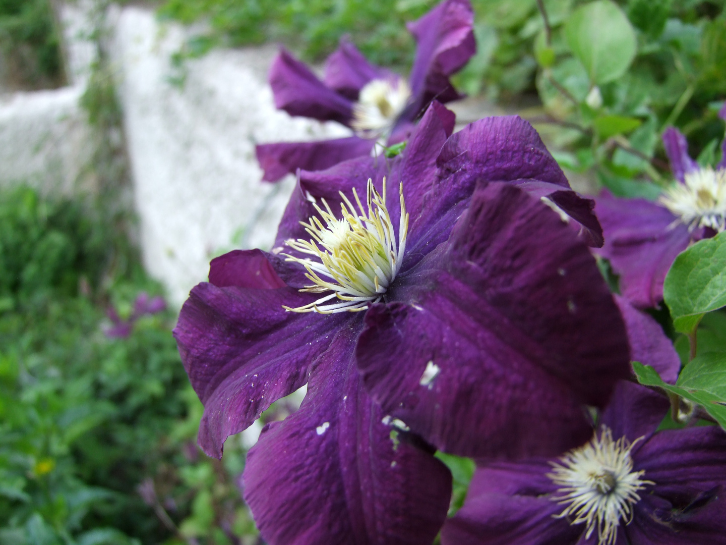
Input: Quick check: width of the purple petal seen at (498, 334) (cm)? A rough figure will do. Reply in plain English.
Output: The purple petal seen at (498, 334) is approximately 4 centimetres in width.
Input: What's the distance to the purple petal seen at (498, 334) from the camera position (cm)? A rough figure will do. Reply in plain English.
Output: The purple petal seen at (498, 334) sits 12 centimetres from the camera.
